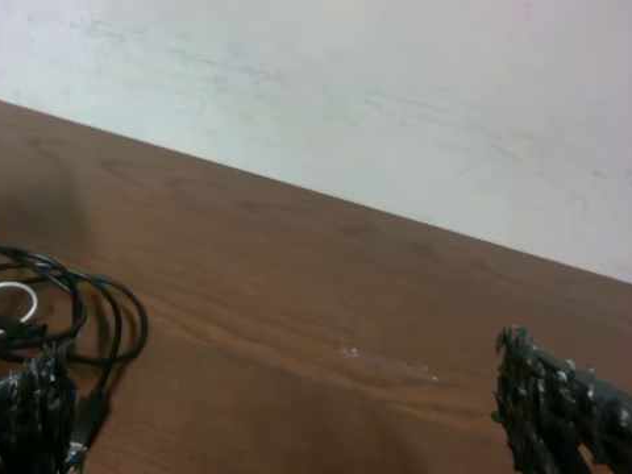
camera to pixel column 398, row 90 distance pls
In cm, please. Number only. 55.9
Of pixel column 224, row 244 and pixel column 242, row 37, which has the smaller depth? pixel column 224, row 244
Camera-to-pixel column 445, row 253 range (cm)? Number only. 56.0
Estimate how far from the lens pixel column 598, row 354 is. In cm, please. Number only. 45.2
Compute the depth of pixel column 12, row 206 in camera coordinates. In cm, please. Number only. 41.4
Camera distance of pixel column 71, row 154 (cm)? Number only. 53.9
